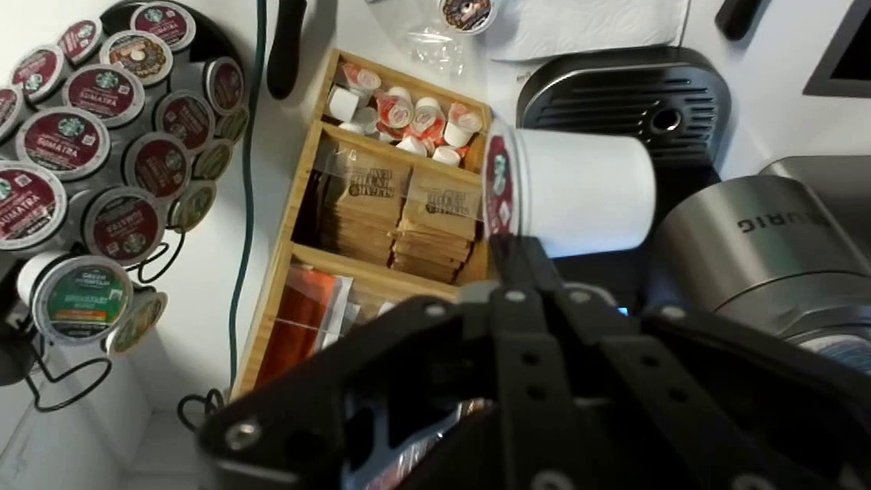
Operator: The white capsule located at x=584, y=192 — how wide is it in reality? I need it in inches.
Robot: About 2.2 inches
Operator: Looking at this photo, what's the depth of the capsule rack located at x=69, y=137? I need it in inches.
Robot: About 14.0 inches
